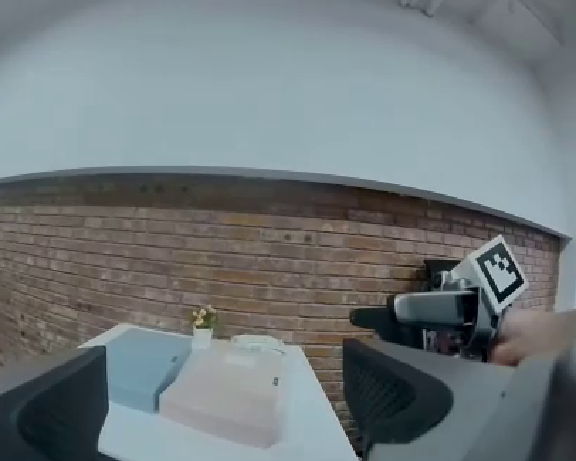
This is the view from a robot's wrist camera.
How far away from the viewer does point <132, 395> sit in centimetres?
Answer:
30.4 centimeters
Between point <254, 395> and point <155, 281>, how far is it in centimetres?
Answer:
62.7 centimeters
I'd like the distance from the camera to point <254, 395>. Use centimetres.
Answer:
40.5 centimeters
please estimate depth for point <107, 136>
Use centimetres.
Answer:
64.9 centimeters
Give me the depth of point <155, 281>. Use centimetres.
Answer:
76.4 centimeters
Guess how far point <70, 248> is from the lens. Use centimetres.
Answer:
68.9 centimeters
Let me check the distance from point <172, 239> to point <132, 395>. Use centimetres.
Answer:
61.5 centimeters
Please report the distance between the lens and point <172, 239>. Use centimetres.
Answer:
79.7 centimeters
